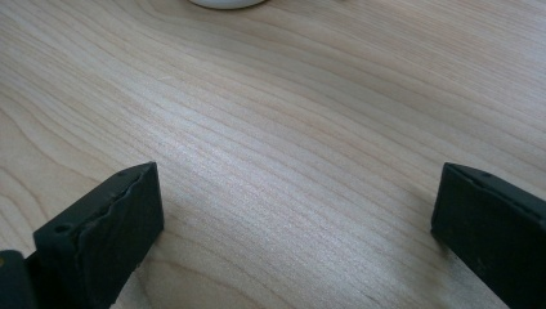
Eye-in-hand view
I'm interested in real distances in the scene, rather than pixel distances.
Say how far pixel (412, 116) is from pixel (184, 238). Tell me briefly.
Answer: About 0.100 m.
Say how far pixel (92, 125) is from pixel (192, 56). Tell me briefly.
Answer: About 0.053 m.
Say how far pixel (150, 28) is from pixel (193, 155). Tell me briefly.
Answer: About 0.078 m.
Quick one: depth of pixel (193, 155)? Tell me briefly.
Answer: About 0.107 m from the camera.
Can you tell me whether pixel (92, 125) or pixel (150, 28) is closer to the camera? Tell me briefly.
Answer: Pretty sure it's pixel (92, 125).
What's the distance from my viewpoint to pixel (201, 186)? Tell me briefly.
Answer: Close to 0.101 m.
Of pixel (184, 238) and pixel (192, 56), which has the smaller depth? Tell me briefly.
Answer: The closer one is pixel (184, 238).
From where this photo was taken, how far away is pixel (412, 116)? Tell me briefly.
Answer: 0.115 m.
